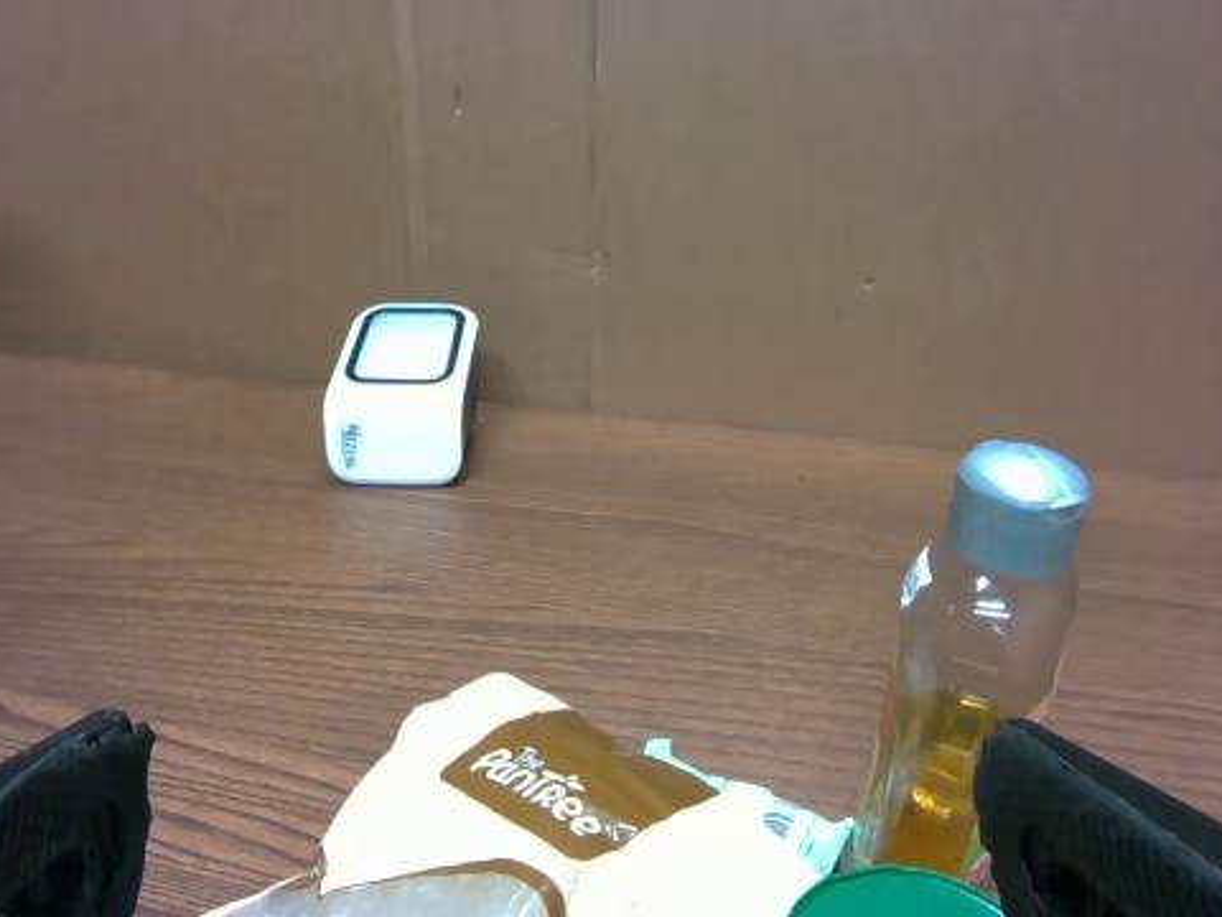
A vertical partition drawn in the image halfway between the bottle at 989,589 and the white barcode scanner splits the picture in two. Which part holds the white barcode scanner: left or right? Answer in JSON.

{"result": "left"}

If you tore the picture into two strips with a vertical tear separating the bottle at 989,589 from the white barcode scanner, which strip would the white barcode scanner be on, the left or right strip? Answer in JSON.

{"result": "left"}

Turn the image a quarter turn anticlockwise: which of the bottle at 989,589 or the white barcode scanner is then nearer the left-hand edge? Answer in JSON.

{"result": "the white barcode scanner"}

